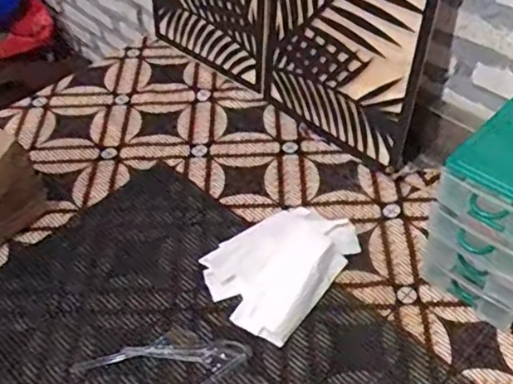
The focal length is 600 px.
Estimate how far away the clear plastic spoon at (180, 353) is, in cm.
72.6
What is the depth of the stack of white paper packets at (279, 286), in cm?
81.2
